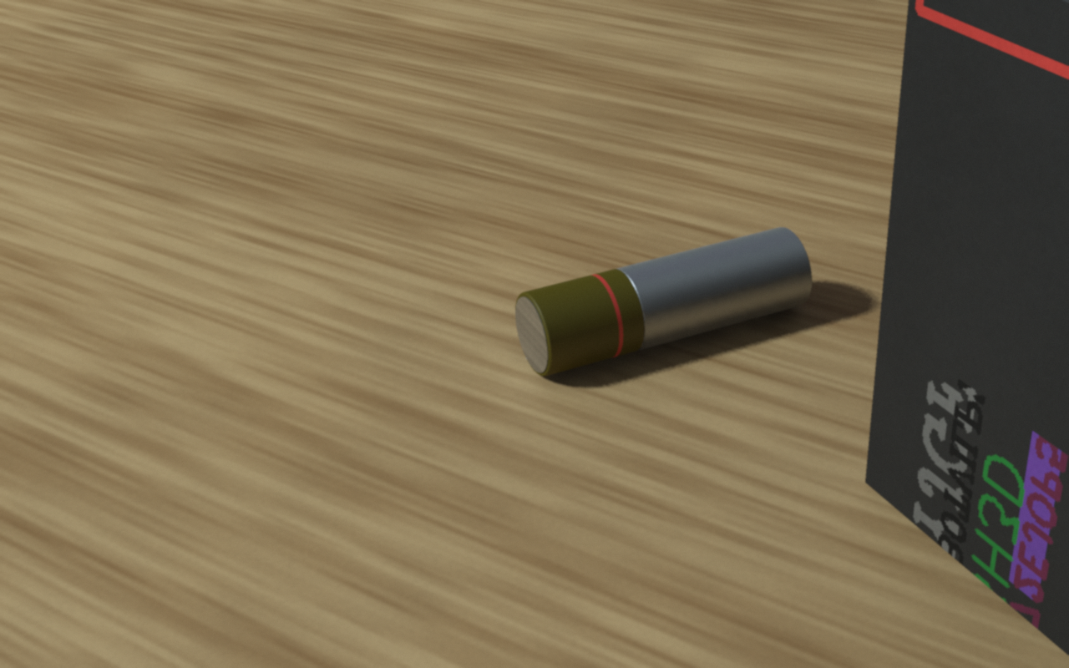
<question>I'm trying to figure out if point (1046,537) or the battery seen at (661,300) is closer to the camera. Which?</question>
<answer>point (1046,537)</answer>
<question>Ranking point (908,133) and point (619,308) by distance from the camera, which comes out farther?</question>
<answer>point (619,308)</answer>
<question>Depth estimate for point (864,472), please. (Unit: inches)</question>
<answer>8.6</answer>
